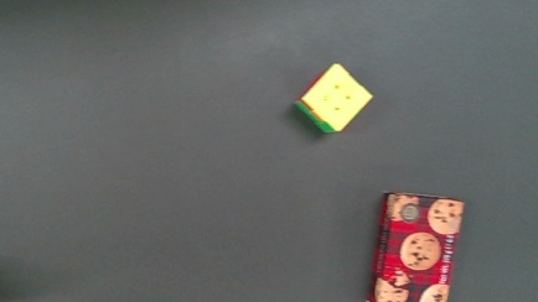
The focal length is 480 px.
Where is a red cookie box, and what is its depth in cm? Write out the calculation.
Pixel: (419, 224)
Edge pixels: (372, 283), (447, 296)
Apparent span = √((447 − 372)² + (296 − 283)²) = 76 px
Real span ≈ 9.4 cm
Distance = focal length × real span / apparent span = 480 × 9.4 / 76 = 59.4 cm
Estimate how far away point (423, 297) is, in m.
0.590
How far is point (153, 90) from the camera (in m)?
0.593
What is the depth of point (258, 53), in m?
0.591
